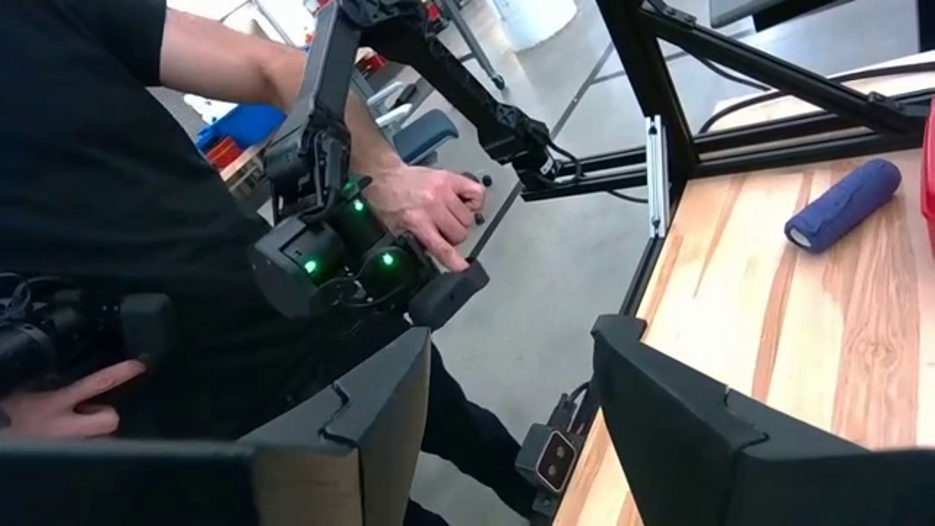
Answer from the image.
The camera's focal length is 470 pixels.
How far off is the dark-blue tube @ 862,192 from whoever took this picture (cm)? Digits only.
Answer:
44.2
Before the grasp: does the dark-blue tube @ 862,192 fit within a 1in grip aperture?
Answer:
nope
